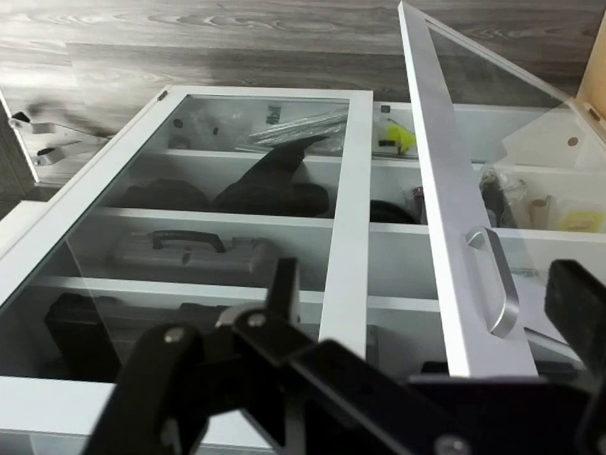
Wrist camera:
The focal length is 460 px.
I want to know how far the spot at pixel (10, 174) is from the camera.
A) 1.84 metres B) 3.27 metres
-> A
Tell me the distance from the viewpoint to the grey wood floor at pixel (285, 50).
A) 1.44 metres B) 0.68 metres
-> A
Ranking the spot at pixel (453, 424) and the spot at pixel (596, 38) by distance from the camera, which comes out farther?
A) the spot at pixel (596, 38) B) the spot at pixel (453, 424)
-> A
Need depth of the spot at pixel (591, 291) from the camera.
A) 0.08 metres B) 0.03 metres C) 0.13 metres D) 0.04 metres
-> C
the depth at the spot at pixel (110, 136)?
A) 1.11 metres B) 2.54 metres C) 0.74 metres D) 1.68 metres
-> D
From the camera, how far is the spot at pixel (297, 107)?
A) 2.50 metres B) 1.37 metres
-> B
